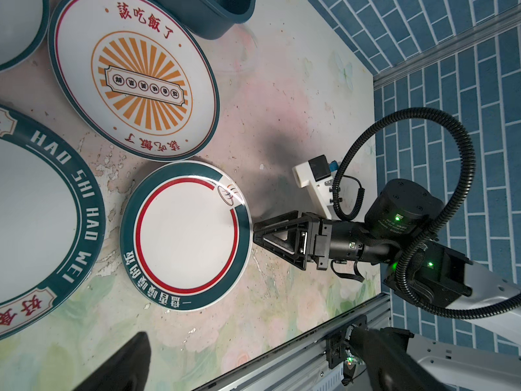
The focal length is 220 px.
### If the top plate @ <133, 72> were pushed a little toward the left edge of the frame, would it get farther from the centre?
(A) no (B) yes
(B)

### Would a gripper starting at the left edge of the image have more or less risk of hitting the top plate @ <133, 72> than one at the right edge?
(A) less (B) more
(B)

